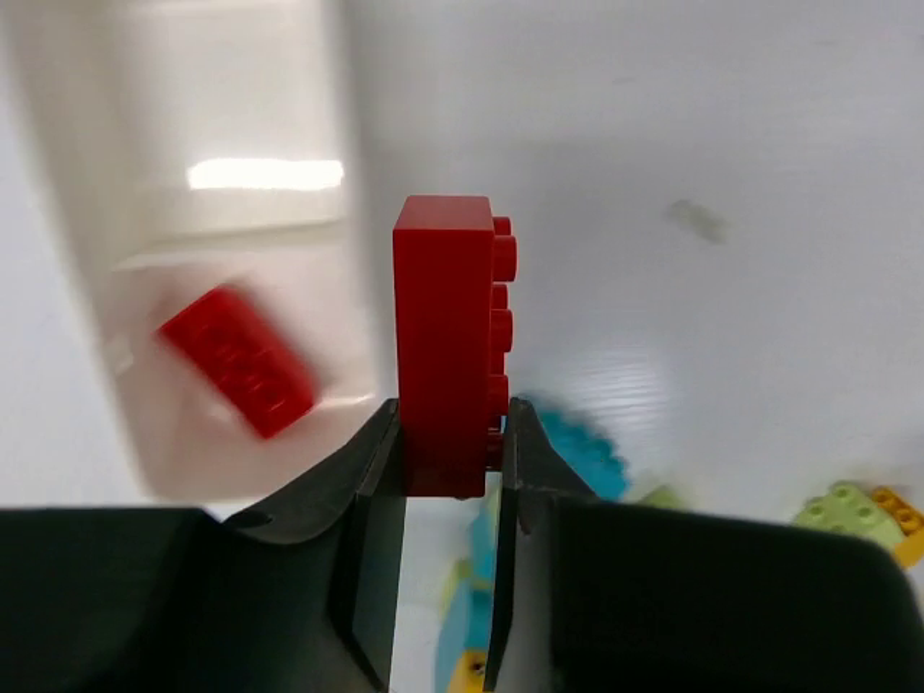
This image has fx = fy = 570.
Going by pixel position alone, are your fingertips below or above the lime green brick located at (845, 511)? Above
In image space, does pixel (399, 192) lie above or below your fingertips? Above
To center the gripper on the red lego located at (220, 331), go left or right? Left
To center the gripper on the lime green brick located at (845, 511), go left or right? Right
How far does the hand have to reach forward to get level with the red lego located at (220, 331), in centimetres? About 6.7 cm
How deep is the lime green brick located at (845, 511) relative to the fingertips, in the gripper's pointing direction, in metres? About 0.043 m
